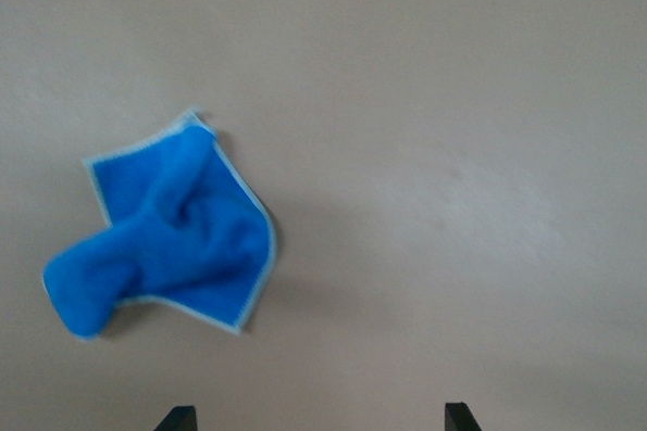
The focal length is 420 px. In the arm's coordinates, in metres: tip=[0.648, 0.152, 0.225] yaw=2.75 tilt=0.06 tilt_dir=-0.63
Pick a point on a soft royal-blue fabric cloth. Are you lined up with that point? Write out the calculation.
Soft royal-blue fabric cloth: at (187, 243)
Spot straight below the gripper: (349, 296)
Error right in the picture ≈ -0.131 m
Error up in the picture ≈ 0.053 m
Picture right, in the arm's axes = (cos(yaw), sin(yaw)) = (cos(2.75), sin(2.75)) = (-0.924, 0.382)
Picture up, in the arm's axes = (-sin(yaw), cos(yaw)) = (-0.382, -0.924)
Move = error right * picture right + error up * picture up = -0.131 * (-0.924, 0.382) + 0.053 * (-0.382, -0.924) = (0.101, -0.099) m
New position = tip + move = (0.648, 0.152) + (0.101, -0.099) = (0.749, 0.053) m
Length of the move = sqrt(0.101^2 + (-0.099)^2) = 0.141 m
Lined up (within 0.02 m)? 0.141 >= 0.02, so no
